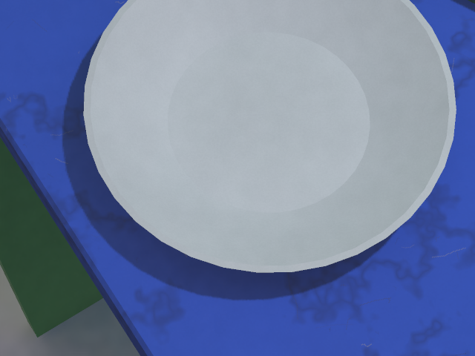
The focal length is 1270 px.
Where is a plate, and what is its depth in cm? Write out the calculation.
Location: (269, 124)
Edges: (87, 136), (453, 136)
Size in the image = 453 - 87 = 366 px
Real size ≈ 15.8 cm
Distance = focal length × real size / size in the image = 1270 × 15.8 / 366 = 54.8 cm
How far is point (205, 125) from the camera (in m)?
0.572
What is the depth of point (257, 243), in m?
0.537
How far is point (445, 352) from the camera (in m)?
0.533
